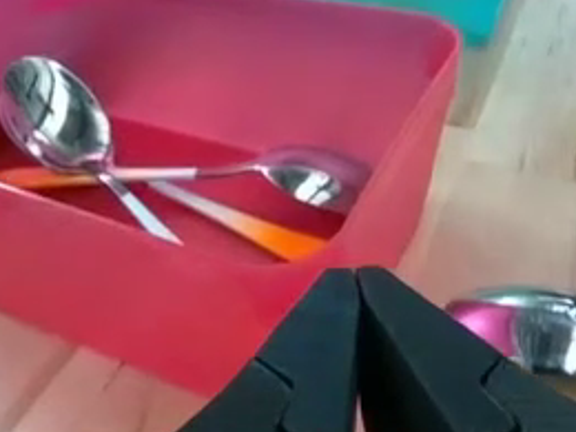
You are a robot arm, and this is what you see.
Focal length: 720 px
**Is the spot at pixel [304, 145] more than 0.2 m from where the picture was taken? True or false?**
True.

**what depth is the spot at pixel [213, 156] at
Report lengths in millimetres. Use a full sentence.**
The distance between the lens and the spot at pixel [213, 156] is 291 mm.

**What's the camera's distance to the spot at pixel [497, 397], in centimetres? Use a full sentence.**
The spot at pixel [497, 397] appears at a camera distance of 6.6 cm.

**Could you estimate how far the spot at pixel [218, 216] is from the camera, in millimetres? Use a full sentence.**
Along the camera's viewing axis, the spot at pixel [218, 216] is 255 mm out.

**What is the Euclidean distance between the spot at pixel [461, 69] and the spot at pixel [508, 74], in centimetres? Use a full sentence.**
The straight-line distance between the spot at pixel [461, 69] and the spot at pixel [508, 74] is 2.1 cm.

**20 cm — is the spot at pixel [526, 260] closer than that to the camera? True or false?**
False.

